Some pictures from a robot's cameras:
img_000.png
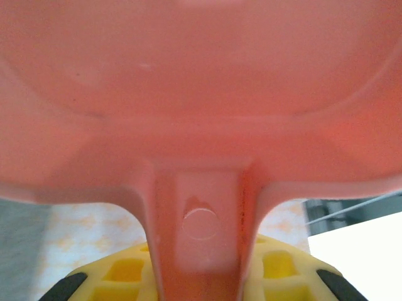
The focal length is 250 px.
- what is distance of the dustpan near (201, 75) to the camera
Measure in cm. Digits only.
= 7
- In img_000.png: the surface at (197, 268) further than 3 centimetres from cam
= yes
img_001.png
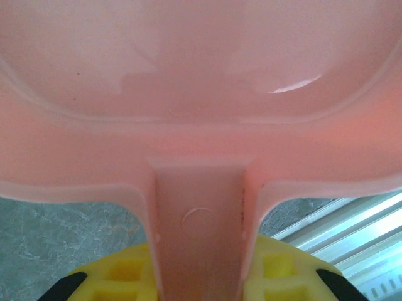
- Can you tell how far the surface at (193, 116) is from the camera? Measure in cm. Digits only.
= 8
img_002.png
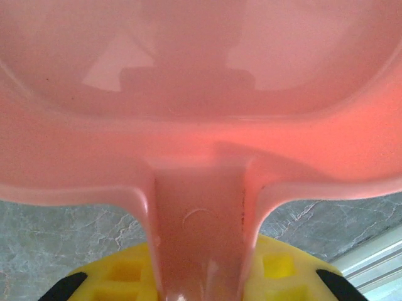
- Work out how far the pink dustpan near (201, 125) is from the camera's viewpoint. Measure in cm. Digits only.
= 7
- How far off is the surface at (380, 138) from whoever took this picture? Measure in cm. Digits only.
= 6
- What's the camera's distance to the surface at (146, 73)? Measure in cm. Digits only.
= 7
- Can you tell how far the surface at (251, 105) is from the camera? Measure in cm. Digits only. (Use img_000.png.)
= 8
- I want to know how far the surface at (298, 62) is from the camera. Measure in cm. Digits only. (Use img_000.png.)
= 7
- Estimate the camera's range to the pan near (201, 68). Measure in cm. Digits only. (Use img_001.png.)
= 8
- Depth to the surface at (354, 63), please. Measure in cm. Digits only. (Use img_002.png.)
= 7
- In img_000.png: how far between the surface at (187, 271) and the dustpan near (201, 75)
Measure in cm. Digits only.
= 6
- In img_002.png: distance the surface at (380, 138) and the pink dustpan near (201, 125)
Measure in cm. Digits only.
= 5
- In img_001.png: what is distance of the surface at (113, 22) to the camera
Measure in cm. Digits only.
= 7
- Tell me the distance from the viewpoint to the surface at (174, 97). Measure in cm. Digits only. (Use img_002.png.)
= 8
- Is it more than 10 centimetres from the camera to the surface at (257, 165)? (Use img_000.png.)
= no
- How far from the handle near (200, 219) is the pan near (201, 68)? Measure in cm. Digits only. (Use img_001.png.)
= 4
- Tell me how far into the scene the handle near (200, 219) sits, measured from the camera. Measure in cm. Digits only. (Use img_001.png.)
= 6
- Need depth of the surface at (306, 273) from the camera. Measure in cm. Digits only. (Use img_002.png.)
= 6
